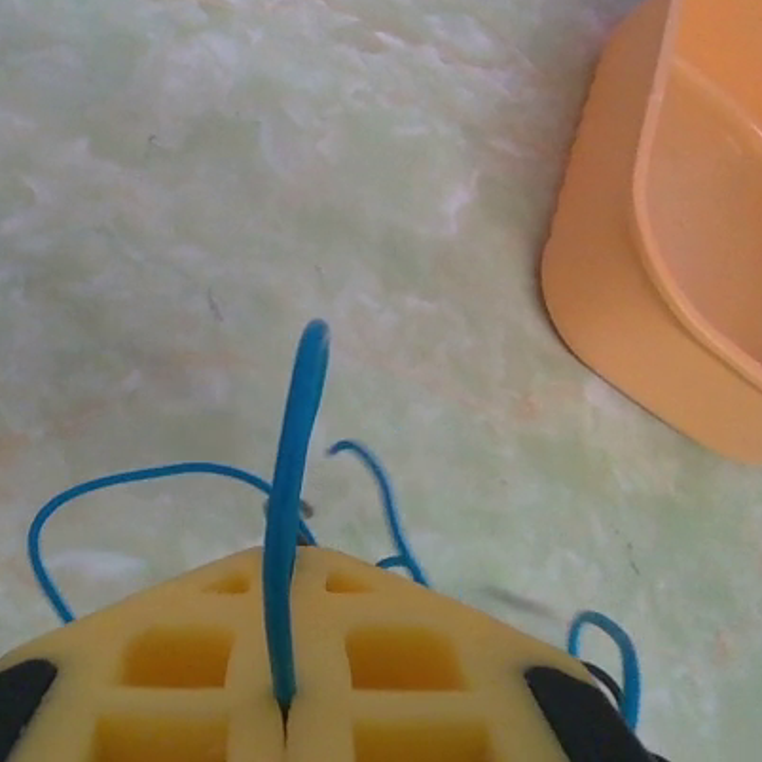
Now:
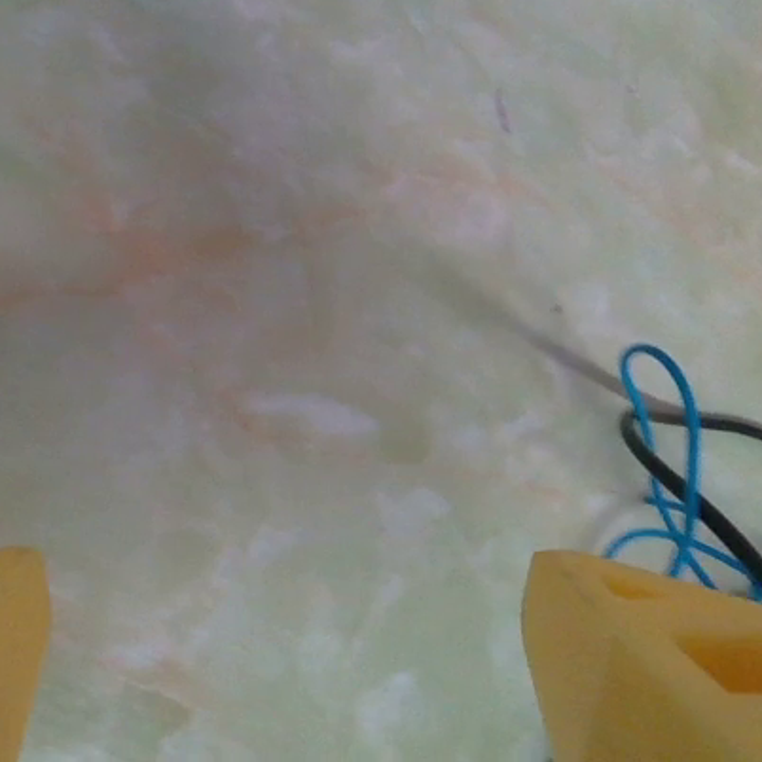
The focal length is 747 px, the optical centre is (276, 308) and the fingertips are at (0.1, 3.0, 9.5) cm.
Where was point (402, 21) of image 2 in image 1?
[123, 257]
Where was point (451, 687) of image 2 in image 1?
out of view
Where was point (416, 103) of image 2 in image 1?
[141, 313]
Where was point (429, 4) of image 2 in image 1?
[143, 240]
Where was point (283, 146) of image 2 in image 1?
[38, 366]
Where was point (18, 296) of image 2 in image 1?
out of view
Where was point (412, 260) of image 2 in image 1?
[153, 431]
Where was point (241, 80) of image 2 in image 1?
out of view
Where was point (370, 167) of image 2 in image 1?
[110, 368]
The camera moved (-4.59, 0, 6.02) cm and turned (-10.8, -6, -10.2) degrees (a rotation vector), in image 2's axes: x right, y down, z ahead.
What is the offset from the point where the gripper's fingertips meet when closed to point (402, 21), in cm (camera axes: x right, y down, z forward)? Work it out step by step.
Same point in image 1: (123, 257)
Lens distortion: small
Corrected for the turn = (123, 257) rotated by (10.8, 6, 10.2) degrees = (223, 94)
Shift in x = 223 − 402 = -179 px
Pixels from centre = 223 − 276 = -53 px
Depth = (focal length × move right − pixels from centre × move ahead) ÷ shift = (747 × (-4.59) − (-53) × 6.02) ÷ (-179) = (-3428.73 − (-319.06)) ÷ (-179) = -3109.67 ÷ (-179) = 17.4 cm
Right of the camera = (x − centre x) × depth ÷ focal length = (402 − 276) × 17.4 ÷ 747 = 2.9 cm
Down from the camera = (y − centre y) × depth ÷ focal length = (21 − 308) × 17.4 ÷ 747 = -6.7 cm
Offset = (right, down, depth) − fingertips = (2.9, -6.7, 17.4) − (0.1, 3.0, 9.5) = (2.8, -9.7, 7.9) cm
Is that point where the fingertips would close? no
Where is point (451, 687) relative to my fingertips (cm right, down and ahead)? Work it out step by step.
Same point in image 1: out of view, so can't triangulate
Depth by eye ≈ 16.1 cm
Right of the camera = (x − centre x) × depth ÷ focal length = (451 − 276) × 16.1 ÷ 747 = 3.8 cm
Down from the camera = (y − centre y) × depth ÷ focal length = (687 − 308) × 16.1 ÷ 747 = 8.2 cm
Offset = (right, down, depth) − fingertips = (3.8, 8.2, 16.1) − (0.1, 3.0, 9.5) = (3.7, 5.2, 6.6) cm
Is that point where the fingertips would close? no
